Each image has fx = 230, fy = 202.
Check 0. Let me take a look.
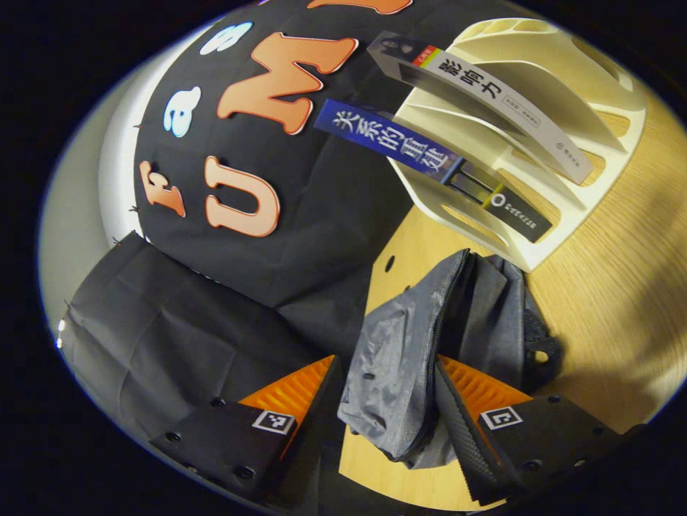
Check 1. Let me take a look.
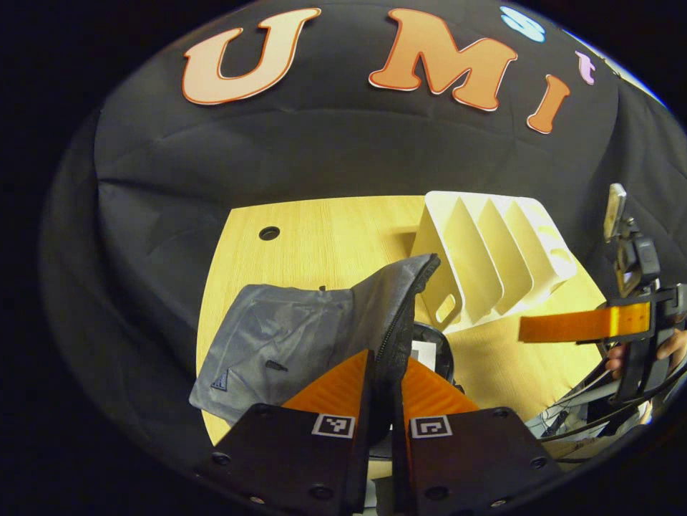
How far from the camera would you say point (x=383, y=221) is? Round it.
Depth: 61 cm.
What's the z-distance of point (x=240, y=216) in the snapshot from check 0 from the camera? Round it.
I'd say 77 cm.
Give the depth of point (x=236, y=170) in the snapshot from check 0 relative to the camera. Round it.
Estimated at 64 cm.
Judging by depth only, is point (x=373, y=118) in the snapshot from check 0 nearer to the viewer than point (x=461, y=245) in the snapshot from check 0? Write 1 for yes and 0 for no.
1
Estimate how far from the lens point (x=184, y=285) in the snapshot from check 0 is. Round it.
Roughly 93 cm from the viewpoint.
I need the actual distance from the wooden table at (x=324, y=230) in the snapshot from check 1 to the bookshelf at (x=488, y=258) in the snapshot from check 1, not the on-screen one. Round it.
I'd say 39 cm.
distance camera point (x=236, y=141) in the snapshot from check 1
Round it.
The camera is 46 cm from point (x=236, y=141) in the snapshot from check 1.
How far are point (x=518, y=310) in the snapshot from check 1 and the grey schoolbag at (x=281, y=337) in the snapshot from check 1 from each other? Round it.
About 51 cm, straight-line.
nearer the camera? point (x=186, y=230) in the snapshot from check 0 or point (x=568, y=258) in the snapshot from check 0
Should be point (x=568, y=258) in the snapshot from check 0.
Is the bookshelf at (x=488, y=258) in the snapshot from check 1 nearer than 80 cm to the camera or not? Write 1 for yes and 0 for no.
1
